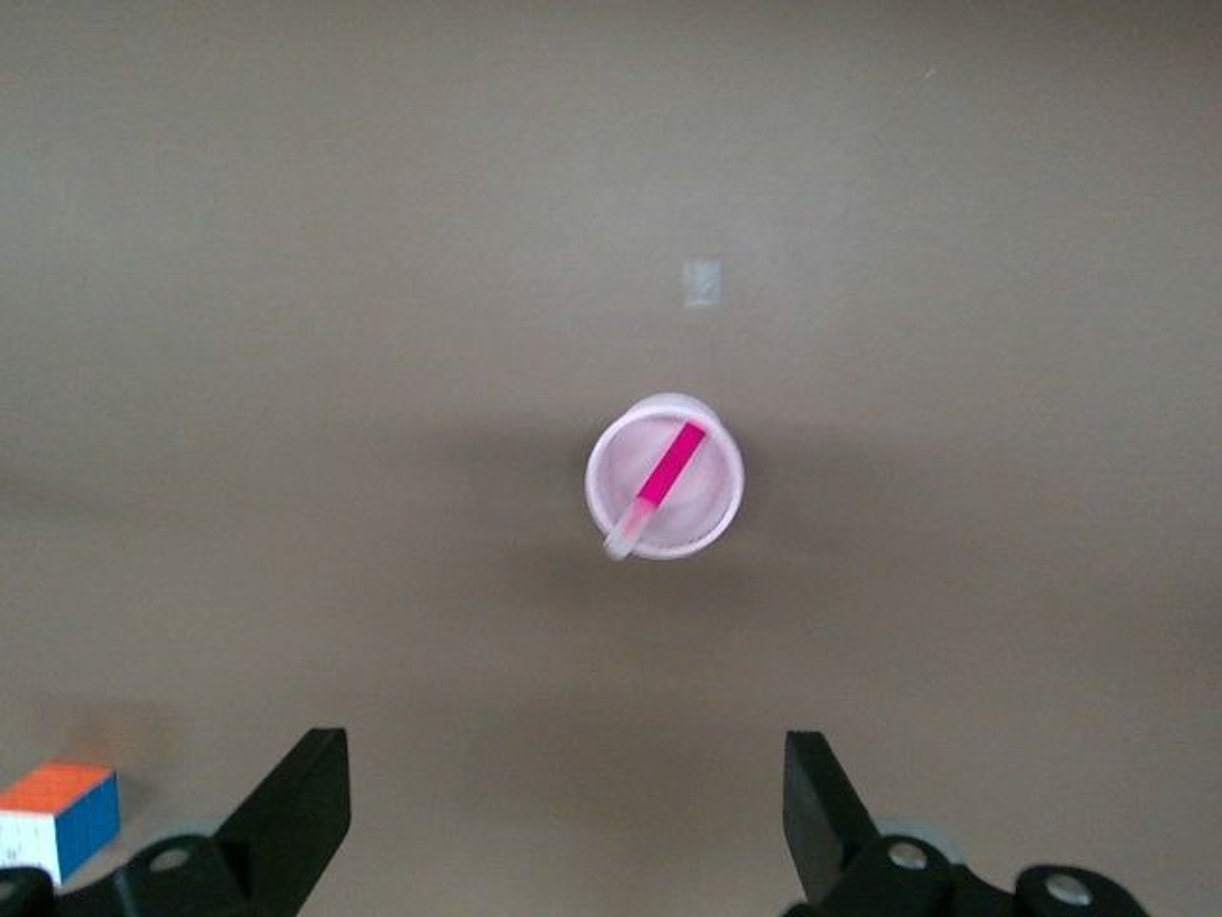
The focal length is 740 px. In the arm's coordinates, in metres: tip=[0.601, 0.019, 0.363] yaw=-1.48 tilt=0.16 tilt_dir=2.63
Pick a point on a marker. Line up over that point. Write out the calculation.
Marker: at (667, 465)
Going straight down, the gripper lands at: (647, 449)
Offset right in the picture ≈ 0.014 m
Offset up in the picture ≈ -0.005 m
Picture right, in the arm's axes = (cos(yaw), sin(yaw)) = (cos(-1.48), sin(-1.48)) = (0.091, -0.996)
Picture up, in the arm's axes = (-sin(yaw), cos(yaw)) = (0.996, 0.091)
Move = offset right * picture right + offset up * picture up = 0.014 * (0.091, -0.996) + (-0.005) * (0.996, 0.091) = (-0.004, -0.014) m
Target = tip + move = (0.601, 0.019) + (-0.004, -0.014) = (0.597, 0.005) m
Length of the move = sqrt((-0.004)^2 + (-0.014)^2) = 0.015 m
Lined up to begin with (within 0.02 m)? 0.015 < 0.02, so yes
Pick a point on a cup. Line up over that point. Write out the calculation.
Cup: at (713, 514)
Going straight down, the gripper lands at: (647, 449)
Offset right in the picture ≈ 0.042 m
Offset up in the picture ≈ -0.035 m
Picture right, in the arm's axes = (cos(yaw), sin(yaw)) = (cos(-1.48), sin(-1.48)) = (0.091, -0.996)
Picture up, in the arm's axes = (-sin(yaw), cos(yaw)) = (0.996, 0.091)
Move = offset right * picture right + offset up * picture up = 0.042 * (0.091, -0.996) + (-0.035) * (0.996, 0.091) = (-0.031, -0.045) m
Target = tip + move = (0.601, 0.019) + (-0.031, -0.045) = (0.570, -0.026) m
Length of the move = sqrt((-0.031)^2 + (-0.045)^2) = 0.055 m
Lined up to begin with (within 0.02 m)? 0.055 >= 0.02, so no
